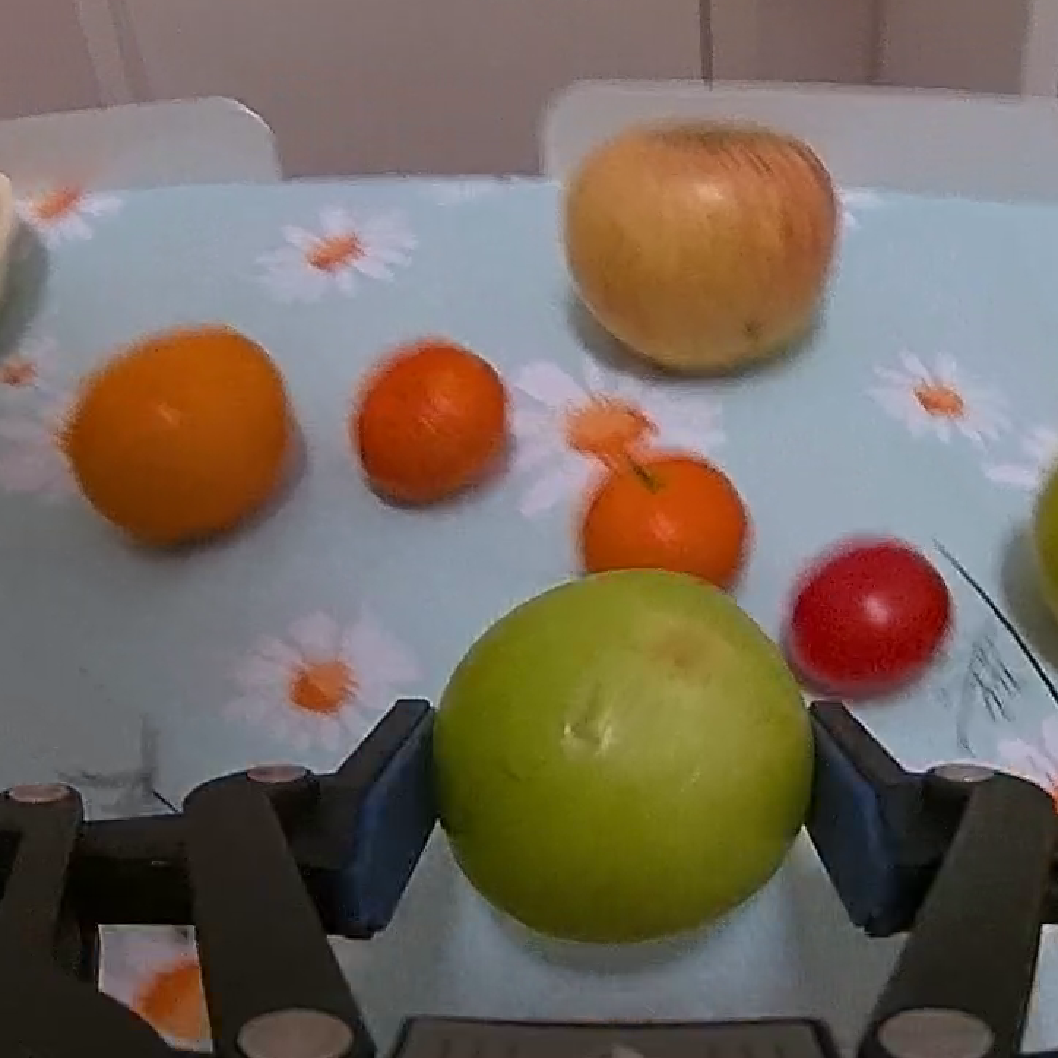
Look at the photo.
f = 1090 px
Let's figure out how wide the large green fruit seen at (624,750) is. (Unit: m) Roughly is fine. ~0.04 meters
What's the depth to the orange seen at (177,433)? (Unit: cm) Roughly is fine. ~24 centimeters
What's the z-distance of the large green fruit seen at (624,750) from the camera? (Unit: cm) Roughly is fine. ~11 centimeters
